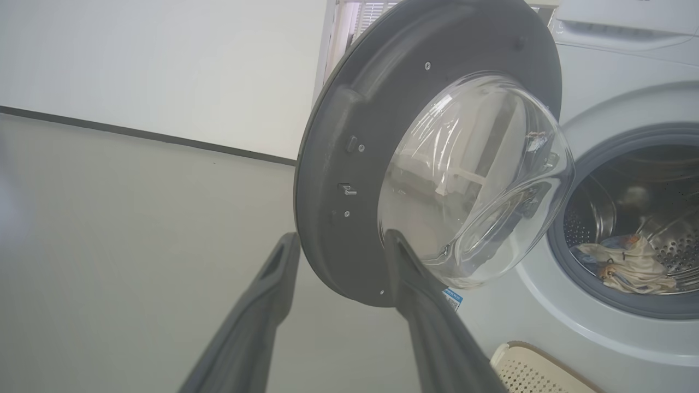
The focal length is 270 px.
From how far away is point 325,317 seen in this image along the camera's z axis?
0.70 meters

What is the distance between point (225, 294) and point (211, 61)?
1.35 m

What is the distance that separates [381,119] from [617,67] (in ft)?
1.51

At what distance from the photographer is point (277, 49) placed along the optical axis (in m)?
1.42

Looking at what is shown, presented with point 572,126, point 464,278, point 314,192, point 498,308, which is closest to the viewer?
point 314,192

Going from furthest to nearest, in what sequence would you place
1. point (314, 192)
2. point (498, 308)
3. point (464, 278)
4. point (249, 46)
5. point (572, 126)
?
point (249, 46)
point (498, 308)
point (572, 126)
point (464, 278)
point (314, 192)

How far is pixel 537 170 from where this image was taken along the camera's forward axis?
356mm

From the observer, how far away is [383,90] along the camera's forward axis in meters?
0.25

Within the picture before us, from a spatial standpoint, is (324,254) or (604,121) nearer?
(324,254)

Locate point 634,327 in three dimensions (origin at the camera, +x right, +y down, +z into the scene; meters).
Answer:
(0.534, 0.216, 0.474)

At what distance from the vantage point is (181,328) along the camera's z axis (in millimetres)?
572

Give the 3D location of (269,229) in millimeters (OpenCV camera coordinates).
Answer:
(-303, 66, 989)

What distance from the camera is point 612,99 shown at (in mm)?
428

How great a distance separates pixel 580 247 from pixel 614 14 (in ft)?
1.52

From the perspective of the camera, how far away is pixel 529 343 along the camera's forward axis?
589mm

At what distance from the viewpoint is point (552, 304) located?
55.9 cm

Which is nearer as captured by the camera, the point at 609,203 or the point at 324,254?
the point at 324,254

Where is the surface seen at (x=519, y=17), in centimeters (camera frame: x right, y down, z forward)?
(19.2, -22.3, 29.1)

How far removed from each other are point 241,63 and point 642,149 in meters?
1.66

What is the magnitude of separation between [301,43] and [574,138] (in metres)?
1.40

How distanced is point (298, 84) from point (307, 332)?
1363 mm

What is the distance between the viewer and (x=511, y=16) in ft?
0.94

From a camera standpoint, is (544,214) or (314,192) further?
(544,214)
